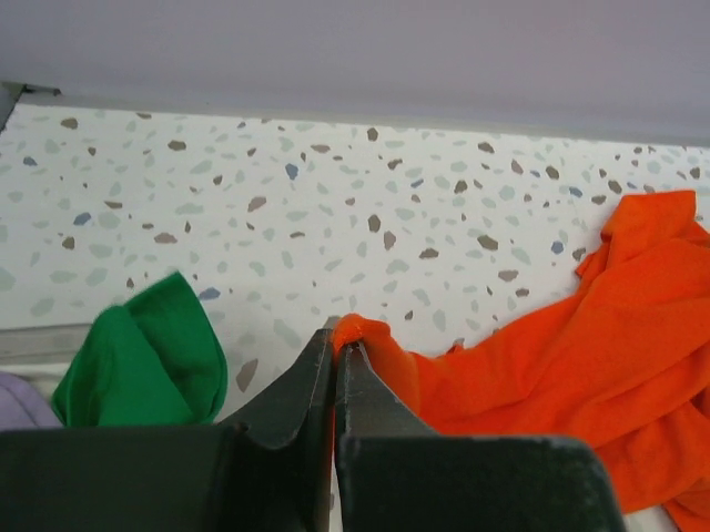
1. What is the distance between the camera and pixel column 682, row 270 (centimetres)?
38.2
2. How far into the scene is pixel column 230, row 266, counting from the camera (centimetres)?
38.5
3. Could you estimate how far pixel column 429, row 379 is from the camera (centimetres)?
32.0
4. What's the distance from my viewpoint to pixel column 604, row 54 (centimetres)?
45.1
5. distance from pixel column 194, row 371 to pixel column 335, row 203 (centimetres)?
23.5
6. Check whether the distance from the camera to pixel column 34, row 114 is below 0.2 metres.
No
